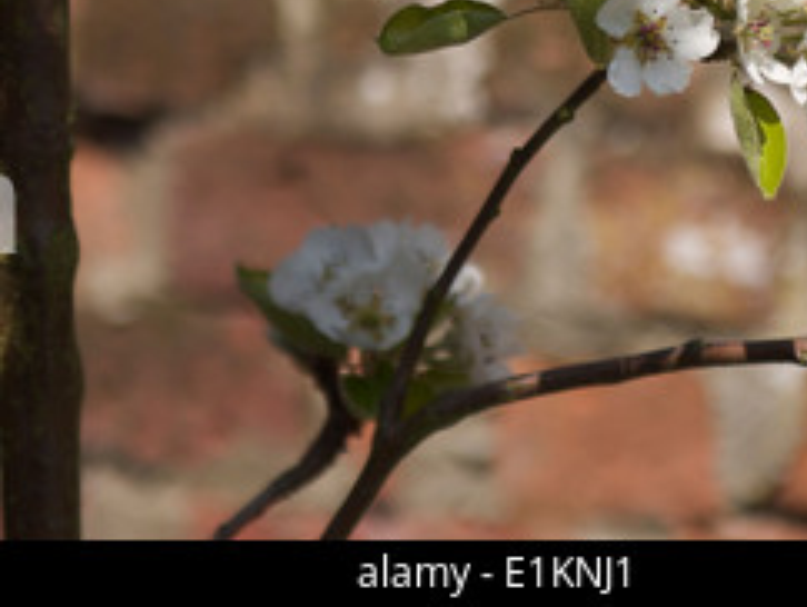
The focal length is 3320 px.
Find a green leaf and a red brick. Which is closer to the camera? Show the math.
Green leaf: at (438, 25), depth ~ 104.4 cm
Red brick: at (321, 191), depth ~ 194.4 cm
Depths: 104.4 < 194.4
Answer: green leaf
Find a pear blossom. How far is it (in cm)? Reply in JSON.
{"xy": [391, 298], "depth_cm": 121.9}
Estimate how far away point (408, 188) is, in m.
1.92
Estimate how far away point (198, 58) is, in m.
1.97
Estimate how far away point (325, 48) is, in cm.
194.2
